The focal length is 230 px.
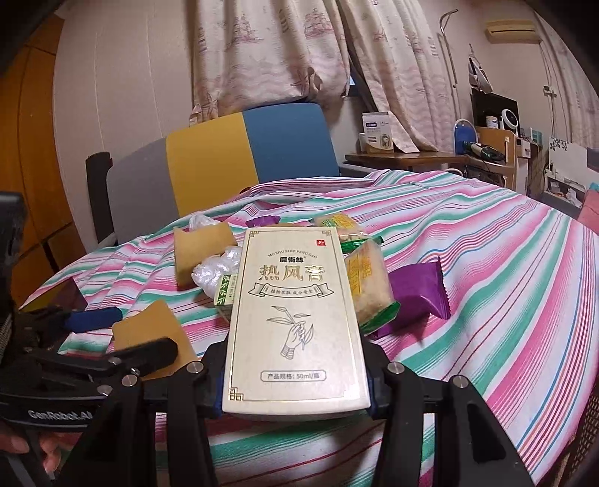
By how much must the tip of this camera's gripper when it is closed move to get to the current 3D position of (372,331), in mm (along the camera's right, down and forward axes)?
(51, 9, 11)

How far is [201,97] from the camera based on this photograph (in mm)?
902

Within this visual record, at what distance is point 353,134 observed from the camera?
124.0 centimetres

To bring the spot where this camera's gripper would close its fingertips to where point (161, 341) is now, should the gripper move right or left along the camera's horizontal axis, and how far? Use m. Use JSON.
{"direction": "left", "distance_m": 0.080}

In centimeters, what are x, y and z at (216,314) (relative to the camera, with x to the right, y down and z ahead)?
(-7.0, 4.8, 19.7)

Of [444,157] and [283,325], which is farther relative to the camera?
[444,157]

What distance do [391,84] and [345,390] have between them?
4.724 feet

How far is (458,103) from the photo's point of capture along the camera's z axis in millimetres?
1192

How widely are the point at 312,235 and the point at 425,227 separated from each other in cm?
21.4

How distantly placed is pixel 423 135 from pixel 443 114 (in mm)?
355

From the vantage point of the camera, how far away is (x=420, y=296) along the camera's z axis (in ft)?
0.417

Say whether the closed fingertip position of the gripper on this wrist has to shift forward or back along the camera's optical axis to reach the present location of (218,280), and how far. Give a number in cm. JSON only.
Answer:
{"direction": "forward", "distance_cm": 7.1}

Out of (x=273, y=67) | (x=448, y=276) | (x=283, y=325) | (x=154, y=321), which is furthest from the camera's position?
(x=273, y=67)

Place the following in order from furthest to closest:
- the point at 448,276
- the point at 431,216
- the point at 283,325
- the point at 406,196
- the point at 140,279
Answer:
the point at 406,196
the point at 140,279
the point at 431,216
the point at 448,276
the point at 283,325

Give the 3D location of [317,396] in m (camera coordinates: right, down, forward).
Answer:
(0.008, 0.045, 0.068)

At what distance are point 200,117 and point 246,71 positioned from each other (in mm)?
343

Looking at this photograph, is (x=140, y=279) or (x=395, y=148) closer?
(x=140, y=279)

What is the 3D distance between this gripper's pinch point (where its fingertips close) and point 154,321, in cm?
10.5

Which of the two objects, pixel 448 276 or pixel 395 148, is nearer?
pixel 448 276

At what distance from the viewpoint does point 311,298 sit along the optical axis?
0.095 metres

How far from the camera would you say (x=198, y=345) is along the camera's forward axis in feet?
0.535

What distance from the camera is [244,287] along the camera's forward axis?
9.8 centimetres

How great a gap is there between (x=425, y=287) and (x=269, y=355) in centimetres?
10.7

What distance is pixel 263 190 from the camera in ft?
1.646

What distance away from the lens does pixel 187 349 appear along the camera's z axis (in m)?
0.133

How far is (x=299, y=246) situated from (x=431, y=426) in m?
0.117

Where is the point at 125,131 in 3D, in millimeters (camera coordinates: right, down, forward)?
(-950, -739, 883)
